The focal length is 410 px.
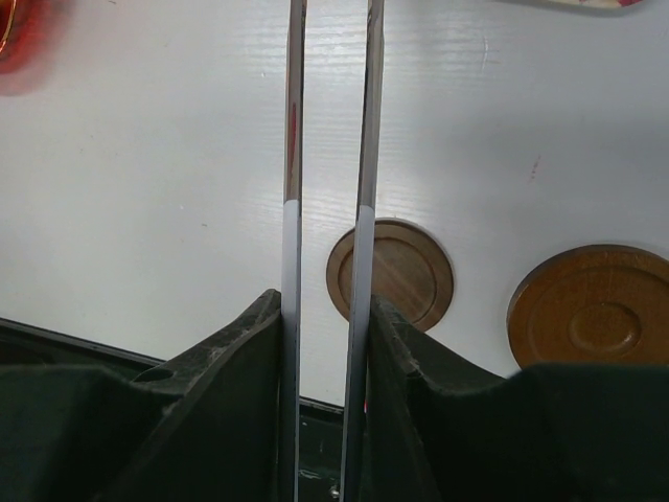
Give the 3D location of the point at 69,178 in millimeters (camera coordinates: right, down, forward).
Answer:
(-227, -60, 352)

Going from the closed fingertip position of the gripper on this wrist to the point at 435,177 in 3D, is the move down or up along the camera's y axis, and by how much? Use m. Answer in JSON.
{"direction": "up", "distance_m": 0.063}

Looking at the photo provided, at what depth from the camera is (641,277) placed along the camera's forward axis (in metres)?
0.236

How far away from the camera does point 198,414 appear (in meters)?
0.046

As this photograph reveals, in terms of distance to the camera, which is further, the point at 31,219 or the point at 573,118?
the point at 31,219

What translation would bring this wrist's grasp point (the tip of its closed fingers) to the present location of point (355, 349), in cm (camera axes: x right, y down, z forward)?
(0.9, 1.1, -3.1)

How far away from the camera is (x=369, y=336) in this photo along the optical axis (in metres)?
0.112

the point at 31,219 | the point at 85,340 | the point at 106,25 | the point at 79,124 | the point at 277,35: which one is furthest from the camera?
the point at 85,340

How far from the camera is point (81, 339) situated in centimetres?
42.2

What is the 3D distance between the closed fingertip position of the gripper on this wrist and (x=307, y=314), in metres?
0.179

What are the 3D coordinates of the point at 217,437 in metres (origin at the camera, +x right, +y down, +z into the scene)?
(-0.015, 0.025, 0.053)

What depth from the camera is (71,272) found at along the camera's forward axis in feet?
1.283

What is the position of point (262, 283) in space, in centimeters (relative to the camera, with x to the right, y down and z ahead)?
(-5.5, 2.9, 32.8)

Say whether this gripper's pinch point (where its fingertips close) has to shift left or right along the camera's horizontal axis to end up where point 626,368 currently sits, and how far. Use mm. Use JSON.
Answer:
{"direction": "right", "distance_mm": 27}

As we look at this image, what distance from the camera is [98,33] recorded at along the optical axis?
29.8cm

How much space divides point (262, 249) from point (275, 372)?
0.217 metres

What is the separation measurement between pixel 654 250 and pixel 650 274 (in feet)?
0.048

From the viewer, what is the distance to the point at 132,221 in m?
0.347

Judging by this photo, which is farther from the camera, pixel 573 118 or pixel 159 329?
pixel 159 329

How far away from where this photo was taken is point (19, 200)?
380 millimetres

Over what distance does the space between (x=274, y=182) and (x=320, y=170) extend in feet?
0.120

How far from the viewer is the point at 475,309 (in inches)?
11.06

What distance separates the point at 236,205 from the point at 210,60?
0.102 m

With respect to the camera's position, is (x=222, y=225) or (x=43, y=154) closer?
(x=222, y=225)

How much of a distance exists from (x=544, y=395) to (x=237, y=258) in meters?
0.308

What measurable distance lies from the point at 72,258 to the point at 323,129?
0.917ft

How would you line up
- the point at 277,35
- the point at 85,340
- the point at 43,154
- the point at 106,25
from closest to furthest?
the point at 277,35, the point at 106,25, the point at 43,154, the point at 85,340
